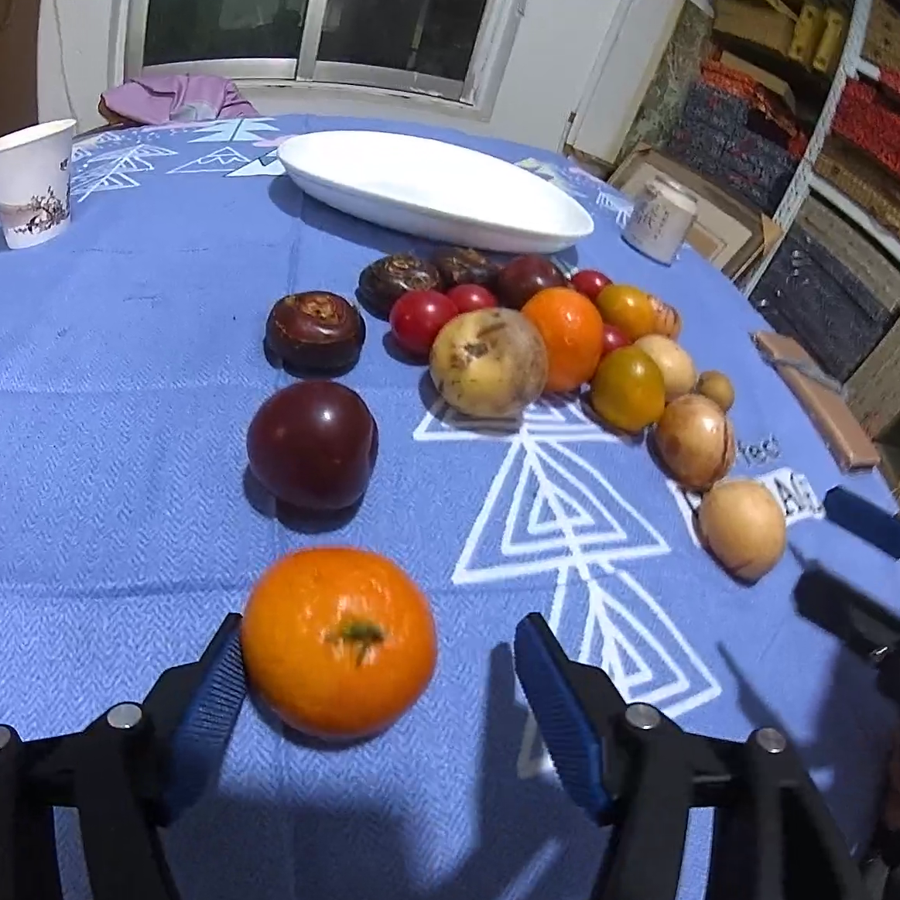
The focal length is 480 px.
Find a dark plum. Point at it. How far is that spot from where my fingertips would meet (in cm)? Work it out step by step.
Where the fingertips would meet: pixel (383, 627), depth ≈ 13.1 cm
Dark plum: pixel (311, 446), depth ≈ 12.5 cm
Forward = object depth - fingertip depth = 12.5 - 13.1 = -0.6 cm
Right of the fingertips ≈ -1.9 cm
Down from the fingertips ≈ -5.0 cm
Straight-line distance = √(forward² + right² + down²) = √((-0.6)² + (-1.9)² + (-5.0)²) = 5.4 cm
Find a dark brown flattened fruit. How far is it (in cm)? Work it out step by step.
Pixel: (315, 333)
Opposite edges: (266, 332), (365, 335)
Span in pixels = √((365 - 266)² + (335 - 332)²) = 99 px
Actual span ≈ 4.0 cm
Distance from the camera = focal length · actual span / span in pixels = 480 · 4.0 / 99 = 19.4 cm
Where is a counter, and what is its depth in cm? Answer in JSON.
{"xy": [4, 473], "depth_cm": 13.1}
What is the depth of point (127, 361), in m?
0.17
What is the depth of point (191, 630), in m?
0.12
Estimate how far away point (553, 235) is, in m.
0.25
